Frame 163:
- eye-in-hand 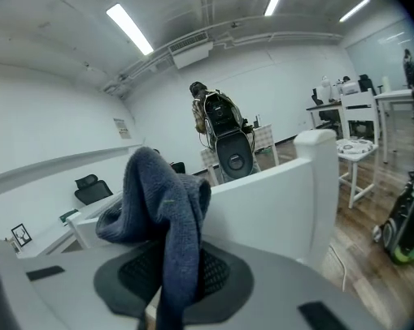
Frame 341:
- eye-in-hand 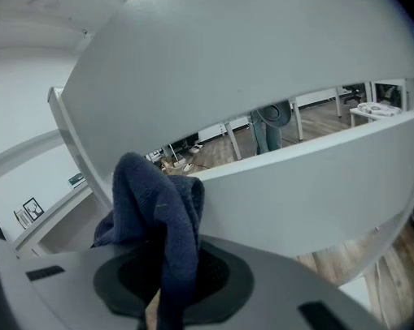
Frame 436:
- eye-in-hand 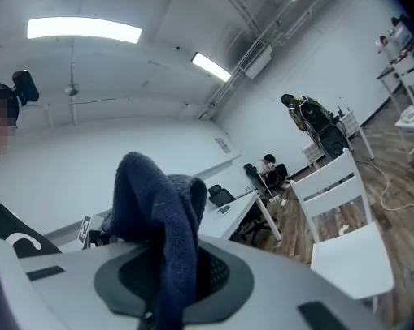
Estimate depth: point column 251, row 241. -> about 163 cm
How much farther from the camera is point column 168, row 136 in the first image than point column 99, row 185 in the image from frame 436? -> 201 cm
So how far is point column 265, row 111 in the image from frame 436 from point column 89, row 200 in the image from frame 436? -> about 429 cm
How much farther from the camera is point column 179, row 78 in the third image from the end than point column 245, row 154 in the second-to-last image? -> 111 cm
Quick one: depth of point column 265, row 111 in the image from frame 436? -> about 336 cm
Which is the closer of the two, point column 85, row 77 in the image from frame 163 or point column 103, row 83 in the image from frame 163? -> point column 85, row 77 in the image from frame 163
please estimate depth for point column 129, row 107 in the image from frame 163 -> about 296 cm
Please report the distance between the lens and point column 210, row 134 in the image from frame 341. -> about 318 cm
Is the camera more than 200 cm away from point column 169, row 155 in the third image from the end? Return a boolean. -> true
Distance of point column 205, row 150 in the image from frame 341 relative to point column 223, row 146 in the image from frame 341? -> about 45 cm
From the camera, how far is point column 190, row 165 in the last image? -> about 236 cm
